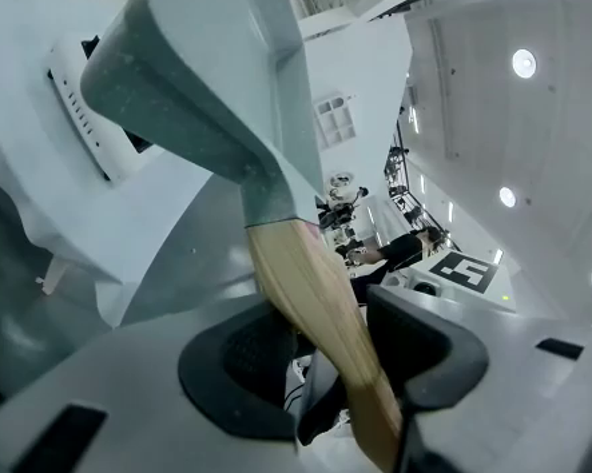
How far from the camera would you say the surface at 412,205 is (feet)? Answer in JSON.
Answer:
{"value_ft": 22.7}
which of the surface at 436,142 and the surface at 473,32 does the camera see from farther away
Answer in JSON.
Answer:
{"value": "surface at 436,142"}
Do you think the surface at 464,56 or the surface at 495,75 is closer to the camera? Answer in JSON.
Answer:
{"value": "surface at 495,75"}
